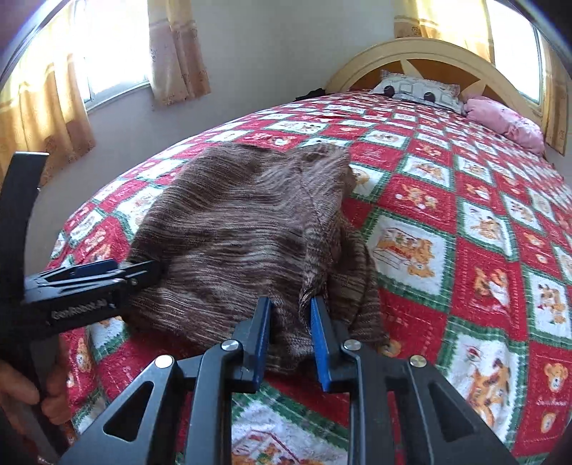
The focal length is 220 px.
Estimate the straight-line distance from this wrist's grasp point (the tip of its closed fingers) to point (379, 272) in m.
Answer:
0.07

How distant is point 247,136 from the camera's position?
442 millimetres

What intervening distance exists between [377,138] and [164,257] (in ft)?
1.32

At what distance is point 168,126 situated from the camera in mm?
1083

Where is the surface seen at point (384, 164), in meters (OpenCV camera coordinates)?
(0.141, -0.120, 0.285)

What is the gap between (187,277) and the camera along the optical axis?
140mm

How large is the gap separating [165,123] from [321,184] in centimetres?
140.1

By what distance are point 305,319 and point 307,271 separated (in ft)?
0.09

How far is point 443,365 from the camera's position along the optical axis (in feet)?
0.31

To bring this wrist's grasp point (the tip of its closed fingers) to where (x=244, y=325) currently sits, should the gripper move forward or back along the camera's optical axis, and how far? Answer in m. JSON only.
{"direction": "back", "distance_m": 0.035}

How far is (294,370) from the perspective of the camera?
10.4 centimetres

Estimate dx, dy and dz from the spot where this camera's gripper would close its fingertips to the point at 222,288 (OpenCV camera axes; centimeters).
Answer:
(-4.2, -1.0, 0.2)

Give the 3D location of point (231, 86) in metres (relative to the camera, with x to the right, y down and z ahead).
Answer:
(-0.418, -1.189, 1.277)

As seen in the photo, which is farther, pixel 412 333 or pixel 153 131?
pixel 153 131

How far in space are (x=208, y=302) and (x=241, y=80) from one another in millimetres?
1787

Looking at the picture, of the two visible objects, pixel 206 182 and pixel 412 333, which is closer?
pixel 412 333

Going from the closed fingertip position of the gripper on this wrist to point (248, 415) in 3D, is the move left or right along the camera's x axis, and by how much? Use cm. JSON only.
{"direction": "left", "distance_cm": 2.2}

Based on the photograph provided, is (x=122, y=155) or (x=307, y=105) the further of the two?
(x=122, y=155)

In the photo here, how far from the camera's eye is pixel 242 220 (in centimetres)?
16.4

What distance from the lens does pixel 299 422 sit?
8.6 cm

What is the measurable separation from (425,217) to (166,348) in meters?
0.26

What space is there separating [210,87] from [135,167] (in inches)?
45.19

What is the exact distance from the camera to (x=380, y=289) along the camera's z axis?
142 mm

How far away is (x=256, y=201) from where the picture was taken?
19.3 cm

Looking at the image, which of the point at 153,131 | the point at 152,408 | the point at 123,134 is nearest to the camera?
the point at 152,408

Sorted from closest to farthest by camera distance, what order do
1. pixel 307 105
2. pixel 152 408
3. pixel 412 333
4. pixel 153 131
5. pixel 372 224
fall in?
pixel 152 408 < pixel 412 333 < pixel 372 224 < pixel 307 105 < pixel 153 131

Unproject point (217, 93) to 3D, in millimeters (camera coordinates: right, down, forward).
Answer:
(-500, -1078, 1225)
